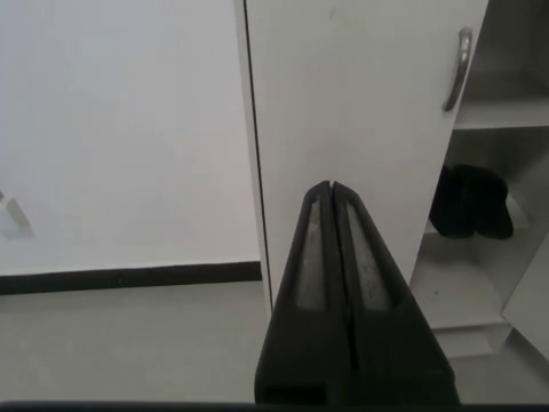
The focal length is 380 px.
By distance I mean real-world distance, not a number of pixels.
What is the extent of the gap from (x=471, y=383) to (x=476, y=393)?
19mm

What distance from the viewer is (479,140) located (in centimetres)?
71.0

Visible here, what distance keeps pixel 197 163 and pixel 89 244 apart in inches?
13.44

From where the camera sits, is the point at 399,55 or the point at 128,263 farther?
the point at 128,263

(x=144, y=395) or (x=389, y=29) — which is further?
(x=144, y=395)

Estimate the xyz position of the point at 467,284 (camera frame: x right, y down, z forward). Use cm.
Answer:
(40.8, 16.6, 75.4)

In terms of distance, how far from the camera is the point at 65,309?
916 mm

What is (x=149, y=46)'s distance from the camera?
1.993 ft

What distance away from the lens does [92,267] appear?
913 millimetres

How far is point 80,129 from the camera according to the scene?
692 millimetres

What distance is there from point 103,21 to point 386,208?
50.6cm

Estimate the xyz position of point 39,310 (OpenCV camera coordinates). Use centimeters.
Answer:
(-55.7, 25.0, 91.8)

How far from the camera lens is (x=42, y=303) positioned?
0.930 metres

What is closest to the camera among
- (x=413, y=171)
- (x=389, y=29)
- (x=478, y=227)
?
(x=389, y=29)

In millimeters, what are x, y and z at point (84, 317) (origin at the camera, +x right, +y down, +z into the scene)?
(-444, 262, 899)

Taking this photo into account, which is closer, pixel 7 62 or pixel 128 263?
pixel 7 62

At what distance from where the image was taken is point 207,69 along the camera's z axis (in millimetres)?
627

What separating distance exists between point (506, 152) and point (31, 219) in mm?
971

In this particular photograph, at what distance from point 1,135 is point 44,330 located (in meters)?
0.454

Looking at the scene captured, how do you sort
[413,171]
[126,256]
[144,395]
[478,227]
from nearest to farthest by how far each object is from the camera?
1. [413,171]
2. [478,227]
3. [144,395]
4. [126,256]

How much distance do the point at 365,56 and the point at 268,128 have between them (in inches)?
4.84

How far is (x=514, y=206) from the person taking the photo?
640mm

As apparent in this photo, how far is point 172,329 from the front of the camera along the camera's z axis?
867 millimetres
